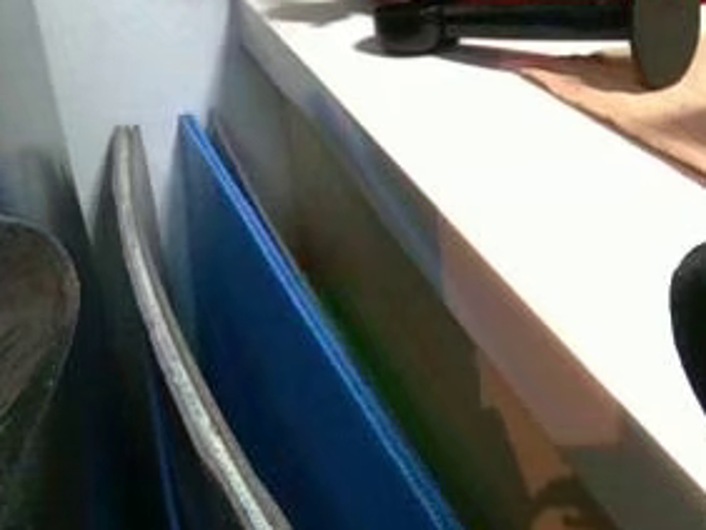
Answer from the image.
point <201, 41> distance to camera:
0.66 m
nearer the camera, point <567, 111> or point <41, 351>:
point <41, 351>
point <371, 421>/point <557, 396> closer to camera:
point <557, 396>
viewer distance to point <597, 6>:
0.39 m
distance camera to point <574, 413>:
0.23 m
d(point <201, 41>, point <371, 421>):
0.39 m
